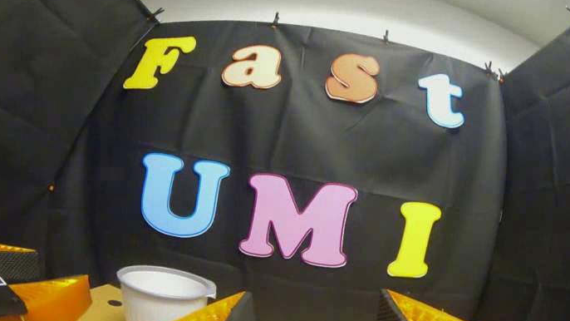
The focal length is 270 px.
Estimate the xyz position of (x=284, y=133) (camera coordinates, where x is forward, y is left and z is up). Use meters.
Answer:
(0.950, 0.002, 0.110)

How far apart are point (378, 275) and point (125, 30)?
171.0cm

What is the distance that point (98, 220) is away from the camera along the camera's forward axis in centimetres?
87.6

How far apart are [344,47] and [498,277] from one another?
1287 mm

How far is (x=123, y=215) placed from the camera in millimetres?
874

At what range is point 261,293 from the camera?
79.0cm

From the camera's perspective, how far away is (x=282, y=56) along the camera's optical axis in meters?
1.10

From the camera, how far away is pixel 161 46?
1129mm

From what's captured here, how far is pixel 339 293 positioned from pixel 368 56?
3.666 ft

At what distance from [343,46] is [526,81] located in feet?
3.09

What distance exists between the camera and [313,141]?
3.055 ft

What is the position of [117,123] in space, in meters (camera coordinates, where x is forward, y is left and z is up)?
(0.989, 0.735, 0.195)

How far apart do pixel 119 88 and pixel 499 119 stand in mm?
1783

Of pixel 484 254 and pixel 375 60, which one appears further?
pixel 375 60

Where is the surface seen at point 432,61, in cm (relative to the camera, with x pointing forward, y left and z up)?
(109.7, -71.2, 57.7)

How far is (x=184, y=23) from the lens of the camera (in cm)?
120.9

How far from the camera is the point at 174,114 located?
0.99m

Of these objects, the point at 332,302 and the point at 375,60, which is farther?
the point at 375,60

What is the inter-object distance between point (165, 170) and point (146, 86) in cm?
46.7

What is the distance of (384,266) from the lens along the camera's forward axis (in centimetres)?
78.1
